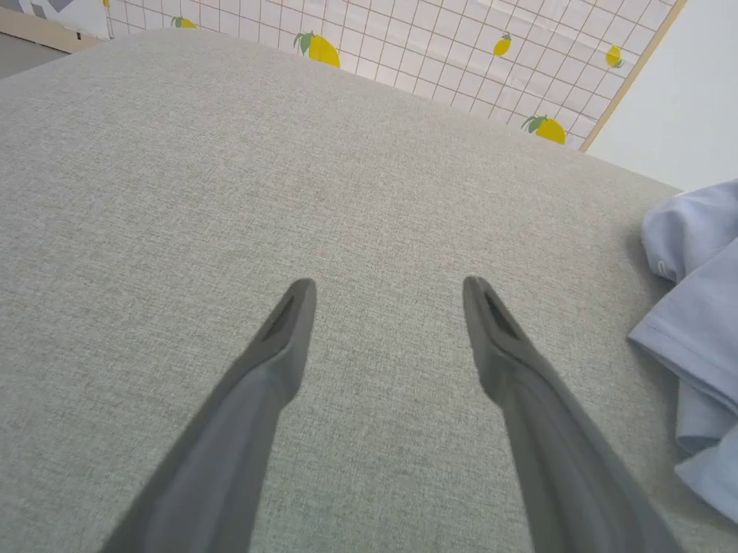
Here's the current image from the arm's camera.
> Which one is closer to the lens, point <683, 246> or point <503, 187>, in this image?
point <683, 246>
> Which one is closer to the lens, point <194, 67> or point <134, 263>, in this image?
point <134, 263>
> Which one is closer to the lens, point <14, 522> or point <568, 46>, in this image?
point <14, 522>
